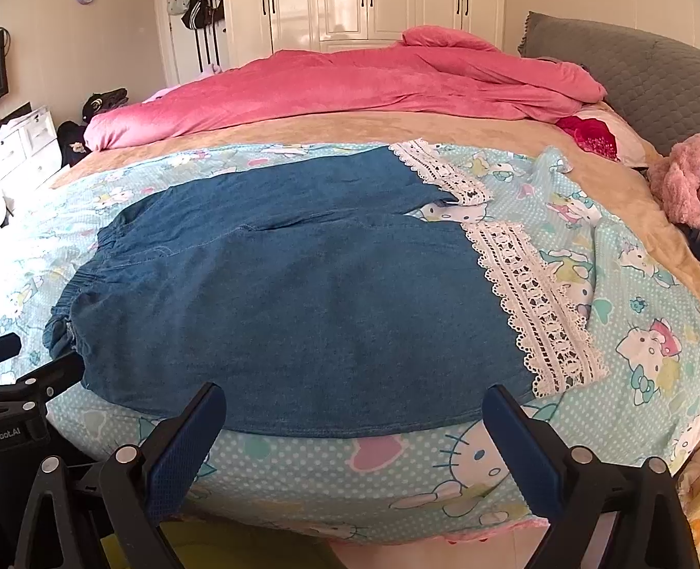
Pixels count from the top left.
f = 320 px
Estimate the true distance between the spot at column 163, row 202 and the spot at column 291, row 34. Measure in millimeters. A rough figure will do. Number only.
2573
Quick one: depth of the spot at column 157, row 419? Measure in millimeters. A rough figure will do. Number only.
186
Tell me if the spot at column 291, row 34 is nearer to the camera than 3000mm.
Yes
Determine whether the spot at column 518, row 137 is positioned at a distance of less than 900mm from the camera.
Yes
How far does the spot at column 399, row 411 lie from the point of view of this shot? Measure in millimeters. A rough figure will do. Number only.
186
Which is closer: the spot at column 198, row 63, the spot at column 358, row 280?
spot at column 358, row 280
What distance is the spot at column 163, row 202 from the camera at? Measure in millimeters. A rough figure will do. Number only.
377
